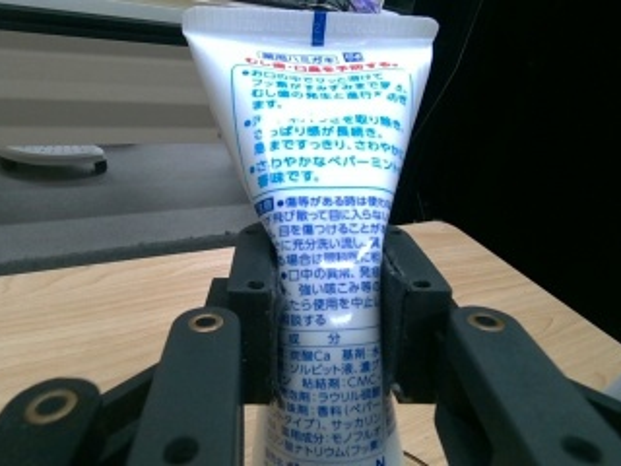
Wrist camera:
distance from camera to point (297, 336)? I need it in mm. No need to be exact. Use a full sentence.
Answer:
The camera depth at point (297, 336) is 85 millimeters.
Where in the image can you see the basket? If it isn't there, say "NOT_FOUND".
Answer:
NOT_FOUND
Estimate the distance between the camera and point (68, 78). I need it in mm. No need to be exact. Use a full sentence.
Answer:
The distance from the camera to point (68, 78) is 1030 millimeters.
